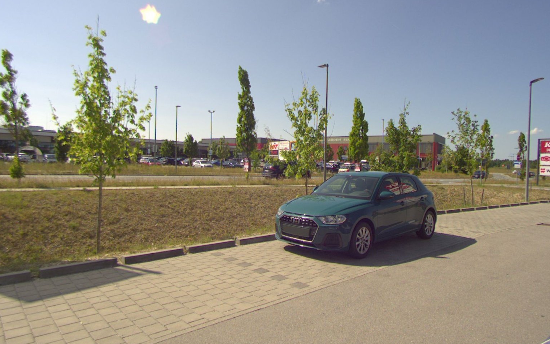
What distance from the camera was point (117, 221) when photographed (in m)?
11.8

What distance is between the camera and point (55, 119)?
8.73 m

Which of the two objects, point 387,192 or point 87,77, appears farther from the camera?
point 87,77

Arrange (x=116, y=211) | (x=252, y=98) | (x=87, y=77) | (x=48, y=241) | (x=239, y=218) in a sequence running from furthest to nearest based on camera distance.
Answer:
1. (x=252, y=98)
2. (x=239, y=218)
3. (x=116, y=211)
4. (x=48, y=241)
5. (x=87, y=77)

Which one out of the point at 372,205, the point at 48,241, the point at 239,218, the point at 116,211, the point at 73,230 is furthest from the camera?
the point at 239,218

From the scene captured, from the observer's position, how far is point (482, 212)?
12847 mm

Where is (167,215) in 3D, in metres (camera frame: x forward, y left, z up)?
(13.25, 4.00, -1.56)

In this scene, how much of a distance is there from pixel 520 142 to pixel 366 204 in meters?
52.4

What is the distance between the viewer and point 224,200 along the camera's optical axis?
15.8m

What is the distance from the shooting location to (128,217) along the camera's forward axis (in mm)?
12213

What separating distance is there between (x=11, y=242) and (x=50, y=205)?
6.55 ft

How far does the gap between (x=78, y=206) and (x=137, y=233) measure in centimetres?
216

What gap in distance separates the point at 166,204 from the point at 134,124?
525 cm

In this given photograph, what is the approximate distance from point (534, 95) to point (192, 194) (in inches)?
688

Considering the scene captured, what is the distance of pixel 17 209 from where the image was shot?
1046cm

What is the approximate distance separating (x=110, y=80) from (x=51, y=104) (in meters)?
1.54

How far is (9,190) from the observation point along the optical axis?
11596 mm

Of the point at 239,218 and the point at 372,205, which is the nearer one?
the point at 372,205

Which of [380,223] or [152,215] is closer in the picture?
[380,223]

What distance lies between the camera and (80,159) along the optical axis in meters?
9.14

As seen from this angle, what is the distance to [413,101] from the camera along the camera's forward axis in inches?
749

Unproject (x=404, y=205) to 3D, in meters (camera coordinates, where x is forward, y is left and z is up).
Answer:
(7.10, -2.53, -0.62)

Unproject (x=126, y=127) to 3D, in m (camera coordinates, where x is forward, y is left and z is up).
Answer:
(9.21, 3.86, 1.12)
